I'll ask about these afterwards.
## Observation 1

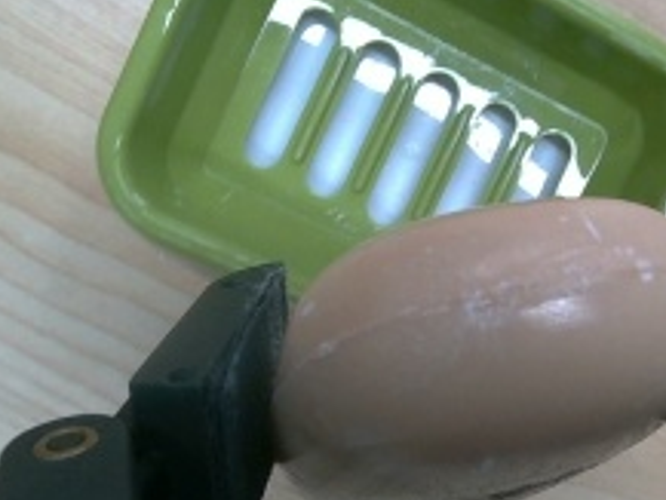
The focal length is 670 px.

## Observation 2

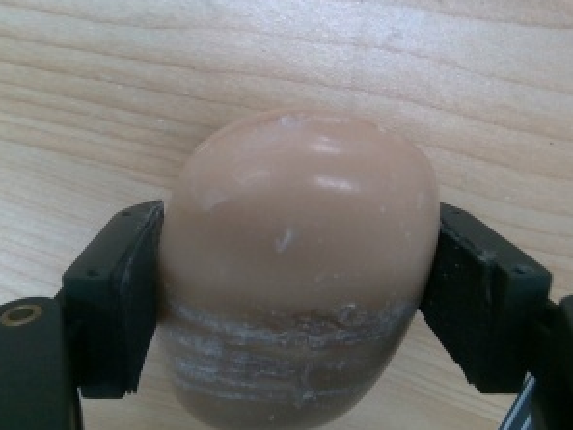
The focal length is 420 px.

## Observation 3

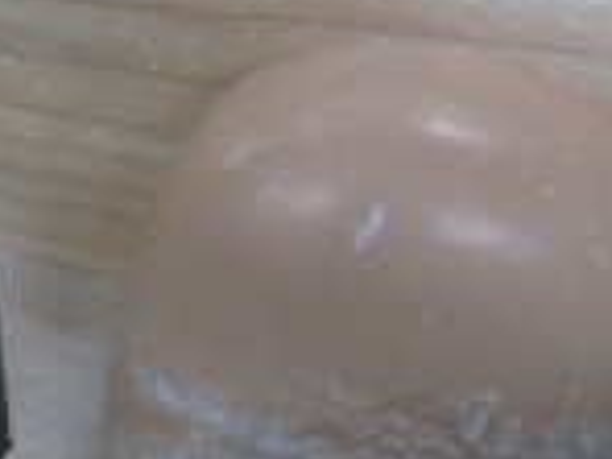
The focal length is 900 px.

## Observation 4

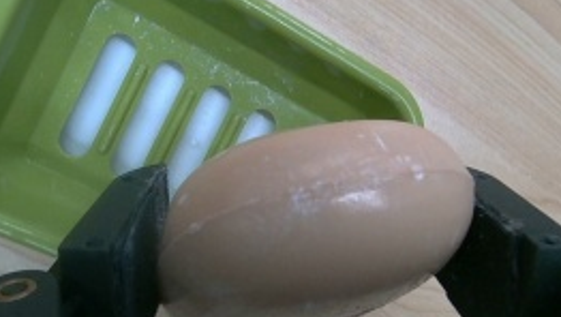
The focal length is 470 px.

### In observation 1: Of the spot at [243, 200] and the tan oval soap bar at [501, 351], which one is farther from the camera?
The spot at [243, 200]

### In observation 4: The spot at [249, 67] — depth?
15.6 cm

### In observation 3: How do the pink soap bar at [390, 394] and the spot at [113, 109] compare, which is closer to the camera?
The pink soap bar at [390, 394]

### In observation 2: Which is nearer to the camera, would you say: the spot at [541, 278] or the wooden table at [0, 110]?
The spot at [541, 278]

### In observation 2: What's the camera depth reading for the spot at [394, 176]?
7.7 cm

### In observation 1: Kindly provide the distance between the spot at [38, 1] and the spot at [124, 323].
8.6 cm

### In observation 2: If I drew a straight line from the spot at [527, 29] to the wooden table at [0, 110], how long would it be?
13.9 cm

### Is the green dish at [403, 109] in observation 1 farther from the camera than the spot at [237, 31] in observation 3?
Yes

